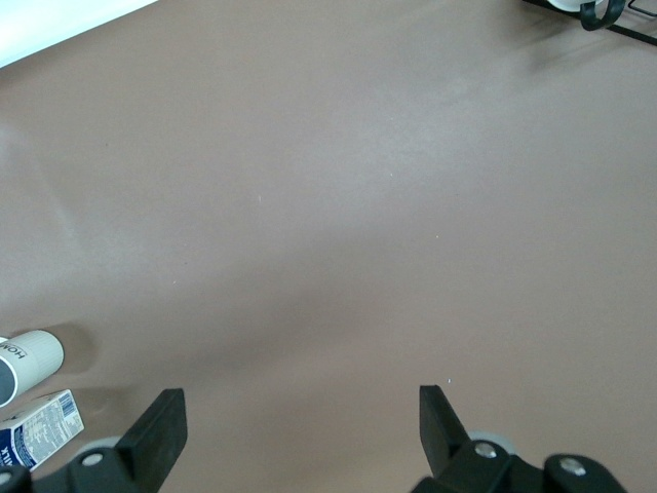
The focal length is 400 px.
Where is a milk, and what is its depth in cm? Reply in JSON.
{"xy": [42, 427], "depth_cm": 56.9}
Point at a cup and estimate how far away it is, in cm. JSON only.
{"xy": [27, 359], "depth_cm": 56.0}
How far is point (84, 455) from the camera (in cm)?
10.4
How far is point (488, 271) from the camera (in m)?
0.578
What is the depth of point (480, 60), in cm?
53.8
